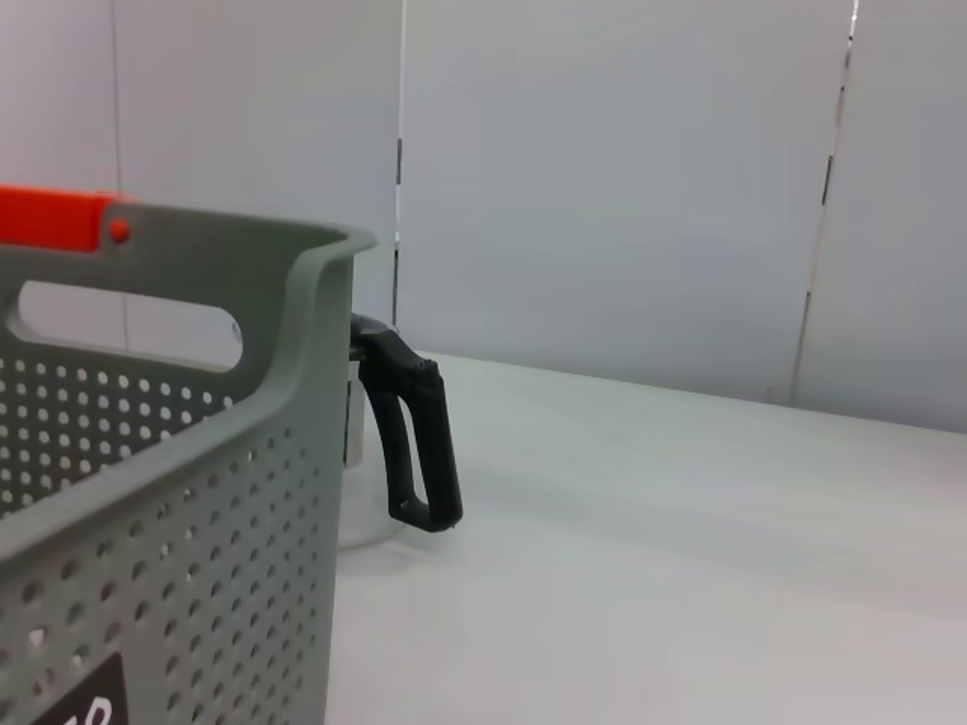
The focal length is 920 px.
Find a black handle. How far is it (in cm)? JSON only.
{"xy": [395, 373], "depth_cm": 47.4}
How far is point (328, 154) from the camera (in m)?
0.882
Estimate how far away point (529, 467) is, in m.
0.650
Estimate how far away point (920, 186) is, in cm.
76.8
